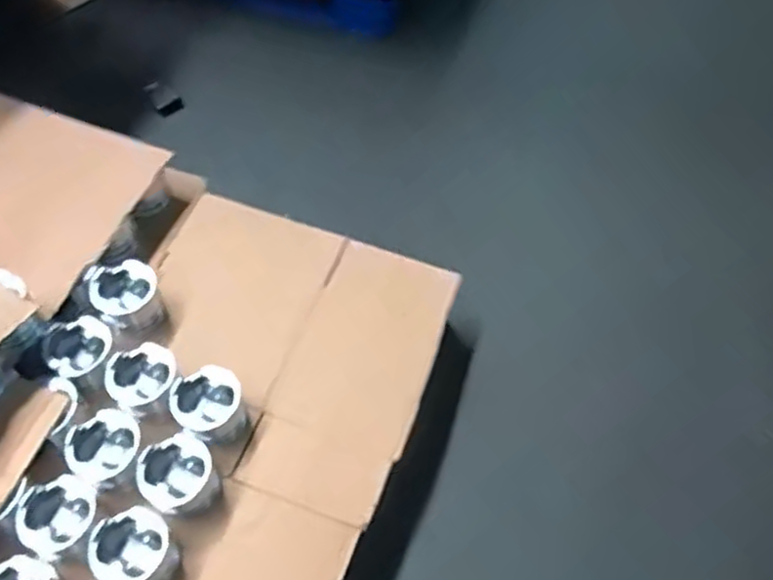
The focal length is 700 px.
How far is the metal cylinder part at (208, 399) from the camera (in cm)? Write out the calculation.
Opposite edges: (168, 405), (245, 405)
Physical span: about 13.2 cm
Apparent span = 245 - 168 = 77 px
Depth = focal length * physical span / apparent span = 700 * 13.2 / 77 = 120.0 cm
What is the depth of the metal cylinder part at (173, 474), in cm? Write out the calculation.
Opposite edges: (134, 478), (220, 478)
Physical span: about 14.0 cm
Apparent span = 220 - 134 = 86 px
Depth = focal length * physical span / apparent span = 700 * 14.0 / 86 = 114.0 cm
